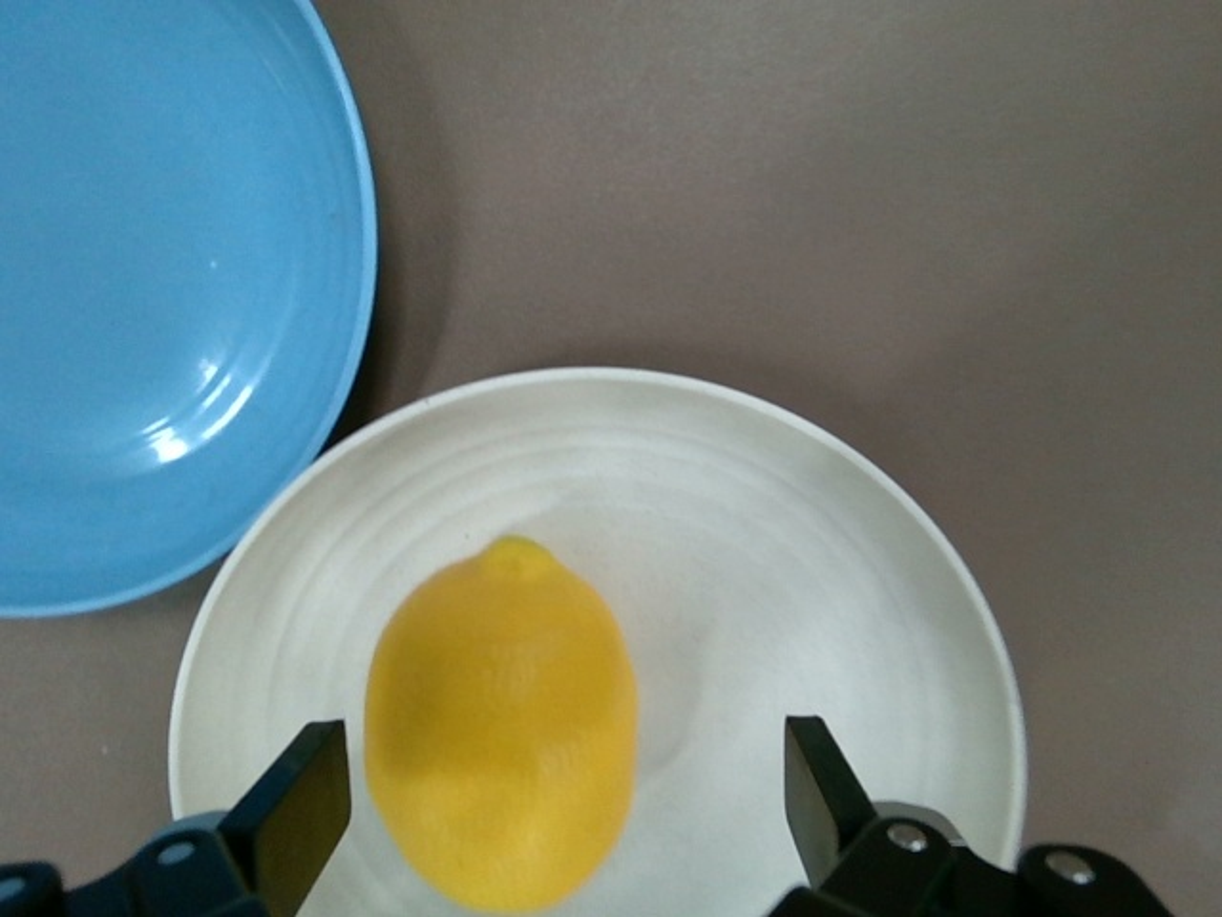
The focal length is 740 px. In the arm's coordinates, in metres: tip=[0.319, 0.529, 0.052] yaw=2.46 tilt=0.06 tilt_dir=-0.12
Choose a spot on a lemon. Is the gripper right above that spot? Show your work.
Lemon: pixel (503, 686)
Spot straight below the gripper: (570, 716)
Error right in the picture ≈ -0.015 m
Error up in the picture ≈ 0.009 m
Picture right, in the arm's axes = (cos(yaw), sin(yaw)) = (cos(2.46), sin(2.46)) = (-0.777, 0.630)
Picture up, in the arm's axes = (-sin(yaw), cos(yaw)) = (-0.630, -0.777)
Move = error right × picture right + error up × picture up = -0.015 × (-0.777, 0.630) + 0.009 × (-0.630, -0.777) = (0.006, -0.016) m
New position = tip + move = (0.319, 0.529) + (0.006, -0.016) = (0.325, 0.513) m
Length of the move = √(0.006² + (-0.016)²) = 0.017 m
Lined up (within 0.02 m)? 0.017 < 0.02, so yes
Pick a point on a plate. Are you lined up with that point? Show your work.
Plate: pixel (774, 581)
Spot straight below the gripper: (570, 716)
Error right in the picture ≈ 0.051 m
Error up in the picture ≈ 0.022 m
Picture right, in the arm's axes = (cos(yaw), sin(yaw)) = (cos(2.46), sin(2.46)) = (-0.777, 0.630)
Picture up, in the arm's axes = (-sin(yaw), cos(yaw)) = (-0.630, -0.777)
Move = error right × picture right + error up × picture up = 0.051 × (-0.777, 0.630) + 0.022 × (-0.630, -0.777) = (-0.053, 0.015) m
New position = tip + move = (0.319, 0.529) + (-0.053, 0.015) = (0.266, 0.544) m
Length of the move = √((-0.053)² + 0.015²) = 0.055 m
Lined up (within 0.02 m)? 0.055 ≥ 0.02, so no
